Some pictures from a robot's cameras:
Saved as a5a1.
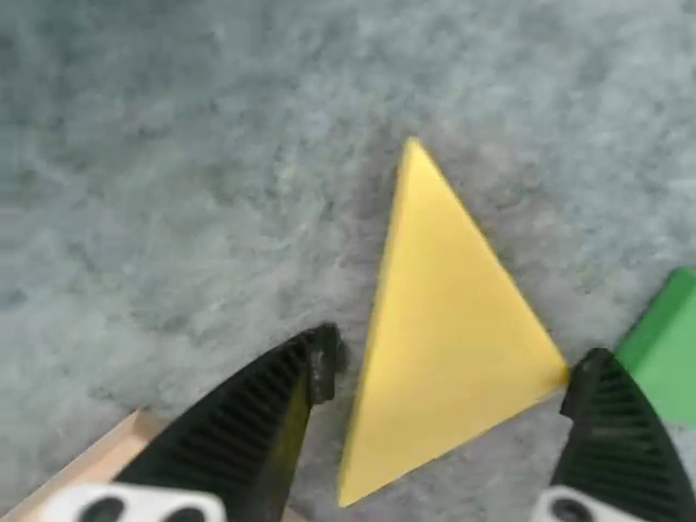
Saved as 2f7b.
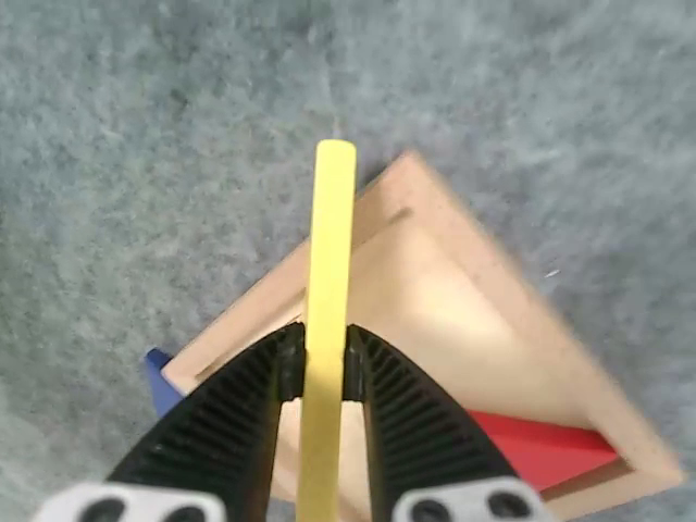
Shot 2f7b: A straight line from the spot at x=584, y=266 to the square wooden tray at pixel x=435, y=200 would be 4.4 centimeters long.
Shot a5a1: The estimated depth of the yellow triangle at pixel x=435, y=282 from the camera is 10.1 centimeters.
